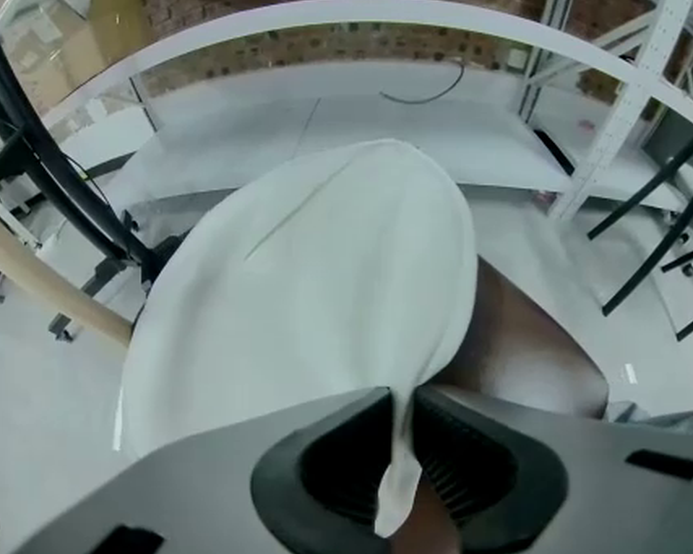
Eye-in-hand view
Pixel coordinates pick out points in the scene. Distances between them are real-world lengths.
straight-line distance the spot at (544, 184) to the spot at (310, 56) ... 1.110 metres
measured distance the spot at (625, 244) to the spot at (317, 78) ... 1.561 metres
the spot at (245, 70) depth from viewpoint ... 0.943 metres
the spot at (413, 54) to the spot at (245, 70) straight line ... 0.767 metres
depth to the spot at (625, 244) ... 0.620 metres
front-most of the spot at (544, 184), the spot at (413, 54) ... The spot at (544, 184)
viewer distance to the spot at (317, 78) ... 0.943 metres
